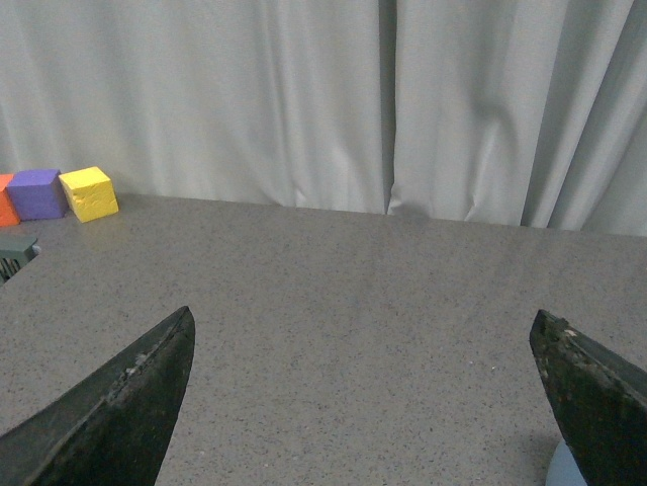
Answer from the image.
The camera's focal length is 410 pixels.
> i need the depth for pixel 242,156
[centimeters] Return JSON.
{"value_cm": 65.9}
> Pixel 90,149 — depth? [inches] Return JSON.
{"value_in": 26.3}
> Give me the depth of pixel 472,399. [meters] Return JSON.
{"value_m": 0.393}
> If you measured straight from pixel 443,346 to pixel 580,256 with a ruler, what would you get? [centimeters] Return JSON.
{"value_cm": 33.6}
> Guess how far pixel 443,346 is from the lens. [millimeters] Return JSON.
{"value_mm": 449}
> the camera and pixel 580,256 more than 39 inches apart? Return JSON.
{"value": false}
